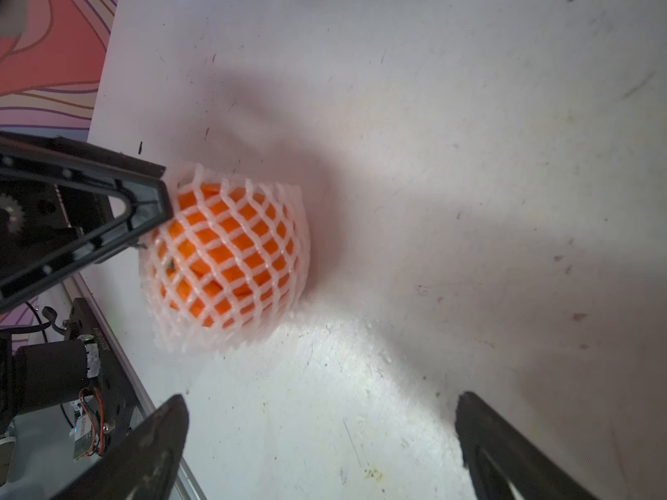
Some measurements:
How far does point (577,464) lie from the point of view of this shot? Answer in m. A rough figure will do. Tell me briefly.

In camera coordinates, point (577,464) has a depth of 0.10m.

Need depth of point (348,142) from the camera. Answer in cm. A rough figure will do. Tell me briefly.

Relative to the camera, point (348,142) sits at a depth of 16cm.

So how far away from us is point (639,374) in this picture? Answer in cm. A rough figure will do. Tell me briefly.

The estimated depth of point (639,374) from the camera is 10cm.

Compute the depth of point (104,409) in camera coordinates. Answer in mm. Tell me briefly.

The z-distance from the camera to point (104,409) is 282mm.

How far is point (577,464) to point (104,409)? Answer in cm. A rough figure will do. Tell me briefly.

The distance separating point (577,464) and point (104,409) is roughly 38cm.

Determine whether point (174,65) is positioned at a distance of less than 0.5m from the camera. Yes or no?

yes

